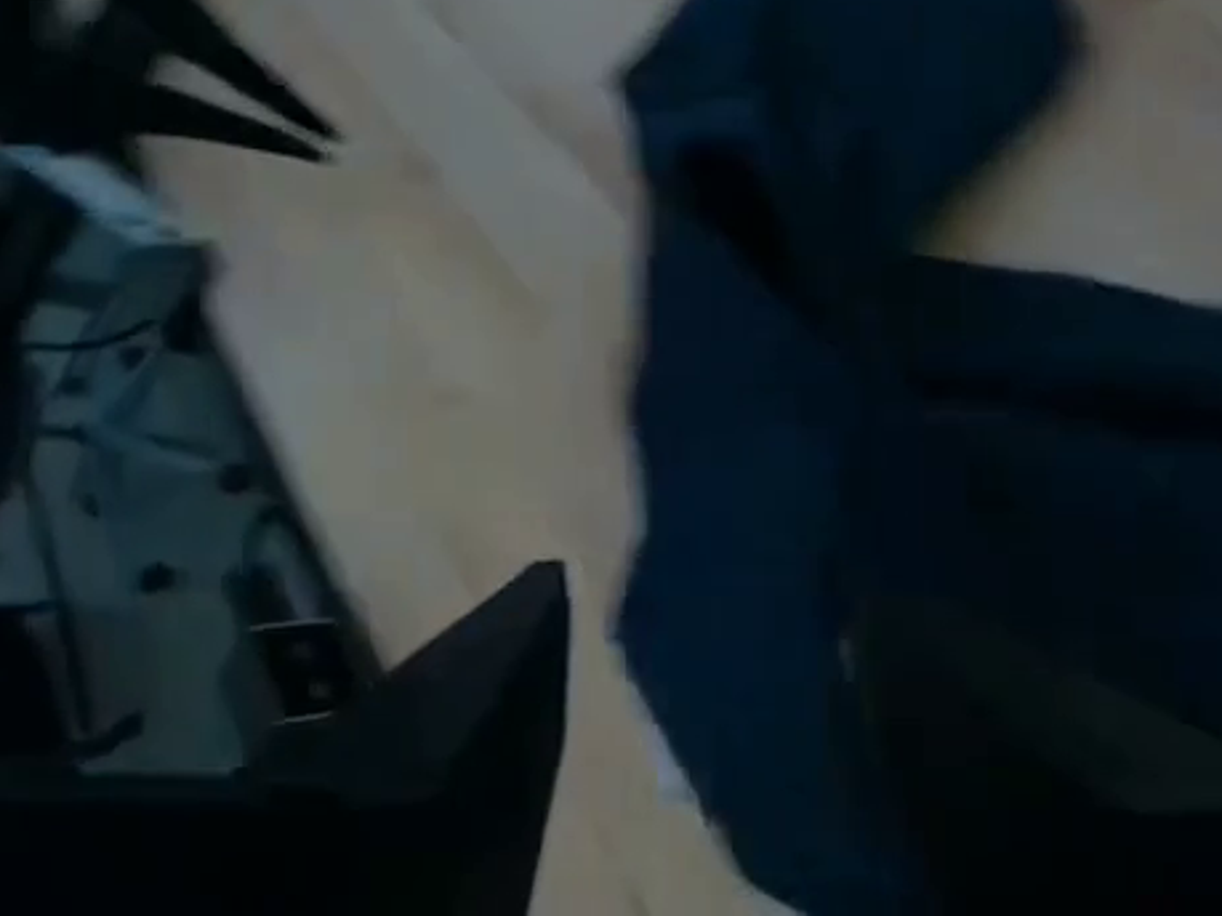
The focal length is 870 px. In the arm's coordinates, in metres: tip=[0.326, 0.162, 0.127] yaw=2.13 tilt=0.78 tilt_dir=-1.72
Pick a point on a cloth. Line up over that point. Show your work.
Cloth: pixel (1162, 475)
Going straight down, the gripper lands at: (1002, 563)
Gap right in the picture ≈ 0.037 m
Gap up in the picture ≈ 0.021 m
Picture right, in the arm's axes = (cos(yaw), sin(yaw)) = (cos(2.13), sin(2.13)) = (-0.531, 0.848)
Picture up, in the arm's axes = (-sin(yaw), cos(yaw)) = (-0.848, -0.531)
Move = gap right · picture right + gap up · picture up = 0.037 · (-0.531, 0.848) + 0.021 · (-0.848, -0.531) = (-0.037, 0.020) m
Target = tip + move = (0.326, 0.162) + (-0.037, 0.020) = (0.289, 0.182) m
Distance to move = √((-0.037)² + 0.020²) = 0.042 m
Lined up already (within 0.02 m)? 0.042 ≥ 0.02, so no
